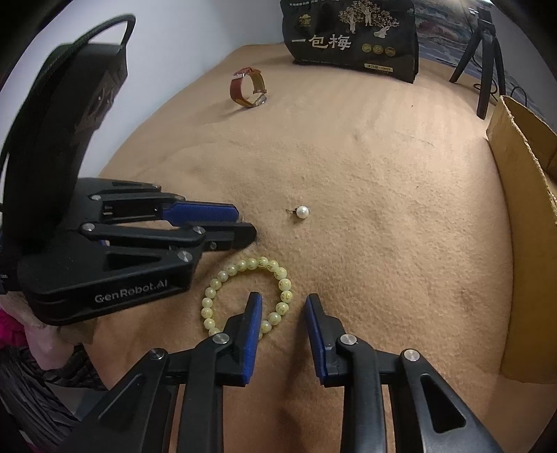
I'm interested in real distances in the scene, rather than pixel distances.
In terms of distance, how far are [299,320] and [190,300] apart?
8.1 centimetres

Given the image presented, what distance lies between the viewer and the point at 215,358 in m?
0.064

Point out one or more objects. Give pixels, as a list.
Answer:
- pale yellow bead bracelet (283,285)

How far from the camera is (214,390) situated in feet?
0.167

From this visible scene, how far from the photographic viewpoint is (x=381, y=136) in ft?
0.546

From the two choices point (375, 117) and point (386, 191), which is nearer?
point (386, 191)

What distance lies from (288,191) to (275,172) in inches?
0.99

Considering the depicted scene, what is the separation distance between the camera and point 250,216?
0.526 ft

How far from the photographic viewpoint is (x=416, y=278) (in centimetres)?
11.0

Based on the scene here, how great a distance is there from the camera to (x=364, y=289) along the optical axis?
0.116 metres

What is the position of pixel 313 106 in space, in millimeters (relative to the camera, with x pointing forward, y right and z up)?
(212, 39, 159)

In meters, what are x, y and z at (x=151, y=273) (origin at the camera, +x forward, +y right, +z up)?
(0.071, -0.049, -0.012)

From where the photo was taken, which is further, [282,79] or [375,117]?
[282,79]

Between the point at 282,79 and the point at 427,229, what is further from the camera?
the point at 282,79

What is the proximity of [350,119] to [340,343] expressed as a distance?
0.207 metres

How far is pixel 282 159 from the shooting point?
0.179 metres

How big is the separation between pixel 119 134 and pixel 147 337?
1.421 feet

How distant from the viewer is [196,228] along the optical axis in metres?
0.112
